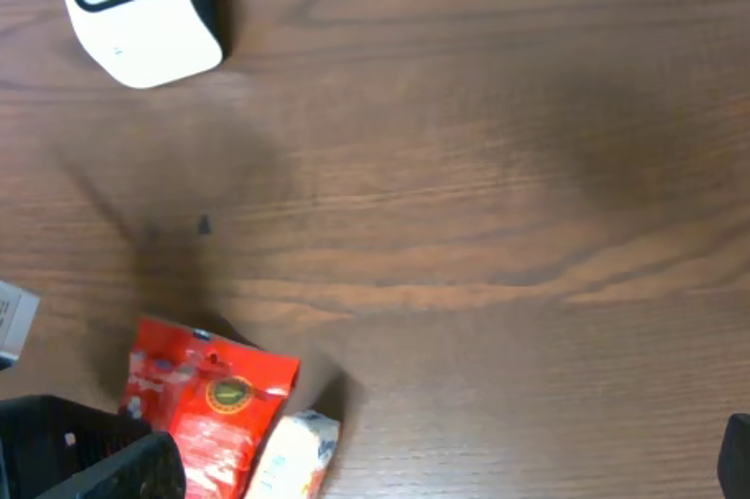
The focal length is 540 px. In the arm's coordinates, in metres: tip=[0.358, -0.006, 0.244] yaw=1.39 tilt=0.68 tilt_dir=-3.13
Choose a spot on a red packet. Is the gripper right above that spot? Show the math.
Red packet: at (206, 391)
Where the gripper would land: (502, 425)
Offset right in the image ≈ -0.186 m
Offset up in the image ≈ 0.020 m
Image right, in the arm's axes = (cos(yaw), sin(yaw)) = (cos(1.39), sin(1.39)) = (0.180, 0.984)
Image up, in the arm's axes = (-sin(yaw), cos(yaw)) = (-0.984, 0.180)
Move = offset right × image right + offset up × image up = -0.186 × (0.180, 0.984) + 0.020 × (-0.984, 0.180) = (-0.053, -0.179) m
Goal = tip + move = (0.358, -0.006) + (-0.053, -0.179) = (0.305, -0.185) m
Length of the move = √((-0.053)² + (-0.179)²) = 0.187 m
Lined up (within 0.02 m)? 0.187 ≥ 0.02, so no
